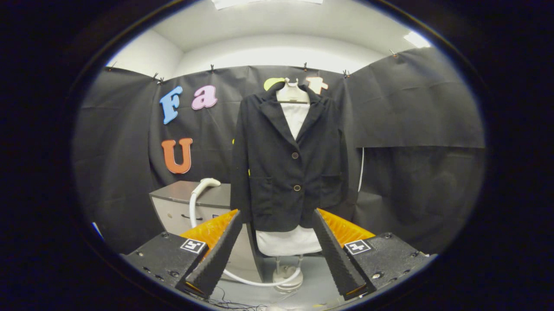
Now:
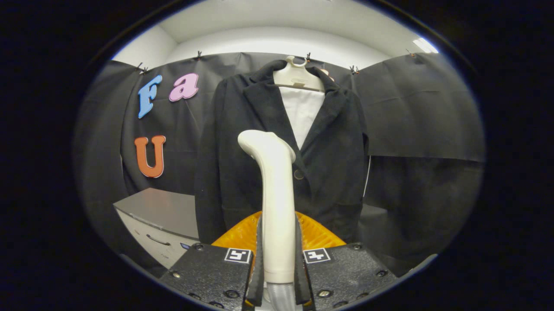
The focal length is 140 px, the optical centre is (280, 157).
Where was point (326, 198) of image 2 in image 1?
[313, 170]
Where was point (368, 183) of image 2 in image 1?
[363, 173]
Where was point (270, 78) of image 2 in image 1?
[274, 97]
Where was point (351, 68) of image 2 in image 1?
[344, 72]
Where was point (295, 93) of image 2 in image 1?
[291, 107]
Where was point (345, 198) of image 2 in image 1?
[326, 171]
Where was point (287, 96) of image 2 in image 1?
[286, 109]
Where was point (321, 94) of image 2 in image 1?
[307, 106]
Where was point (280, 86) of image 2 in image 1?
[281, 102]
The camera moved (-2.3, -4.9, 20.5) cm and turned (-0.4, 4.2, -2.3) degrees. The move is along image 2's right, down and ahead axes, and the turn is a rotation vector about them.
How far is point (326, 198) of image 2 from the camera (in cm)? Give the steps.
In image 1: (313, 170)
Lens distortion: too large to triangulate
Estimated depth ≈ 28.1 cm
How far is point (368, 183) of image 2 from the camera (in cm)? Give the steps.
In image 1: (363, 173)
Lens distortion: too large to triangulate
Estimated depth ≈ 83.2 cm
